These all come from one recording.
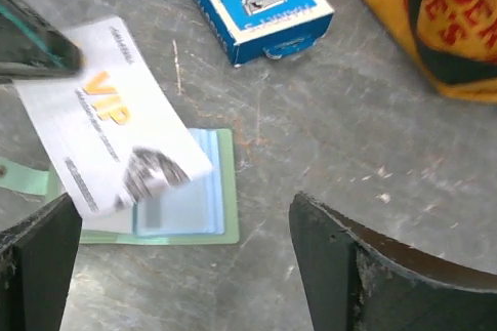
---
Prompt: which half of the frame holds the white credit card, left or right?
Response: left

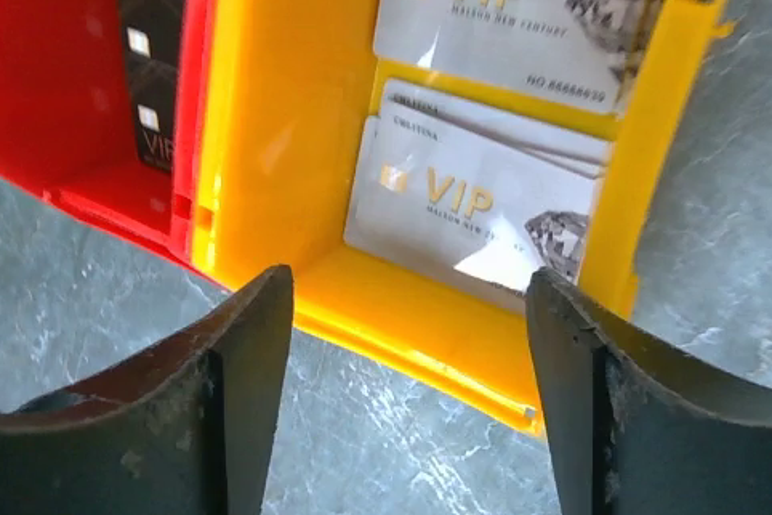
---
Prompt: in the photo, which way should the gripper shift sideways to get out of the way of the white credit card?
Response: left

